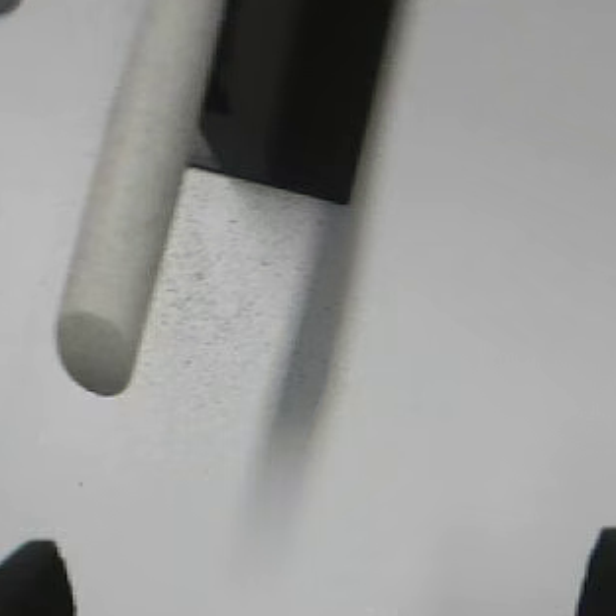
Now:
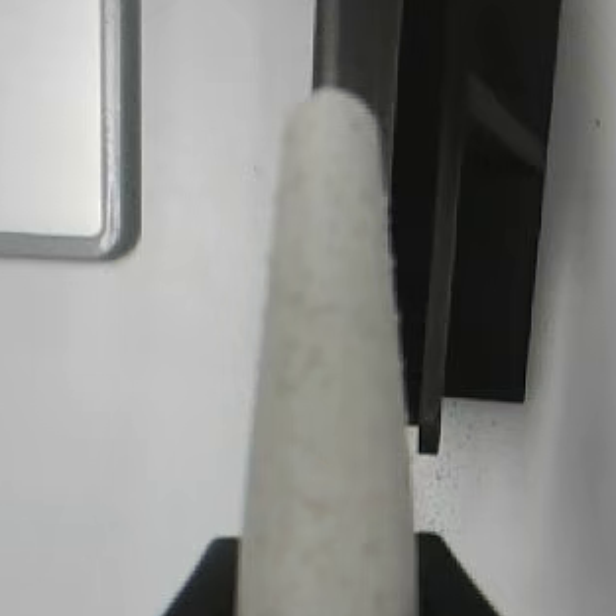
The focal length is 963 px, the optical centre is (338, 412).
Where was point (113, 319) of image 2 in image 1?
out of view
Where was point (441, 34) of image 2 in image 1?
out of view
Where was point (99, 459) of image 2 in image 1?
out of view
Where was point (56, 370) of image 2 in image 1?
out of view
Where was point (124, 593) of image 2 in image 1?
out of view
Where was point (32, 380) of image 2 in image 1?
out of view
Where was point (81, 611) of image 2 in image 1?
out of view
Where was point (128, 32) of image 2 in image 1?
out of view
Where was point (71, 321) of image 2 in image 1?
out of view
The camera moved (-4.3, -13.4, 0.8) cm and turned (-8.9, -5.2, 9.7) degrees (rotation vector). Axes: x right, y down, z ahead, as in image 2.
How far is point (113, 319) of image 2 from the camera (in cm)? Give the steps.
Same point in image 1: out of view, so can't triangulate
Depth ≈ 34.5 cm
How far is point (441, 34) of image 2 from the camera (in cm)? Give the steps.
Same point in image 1: out of view, so can't triangulate
Depth ≈ 20.0 cm
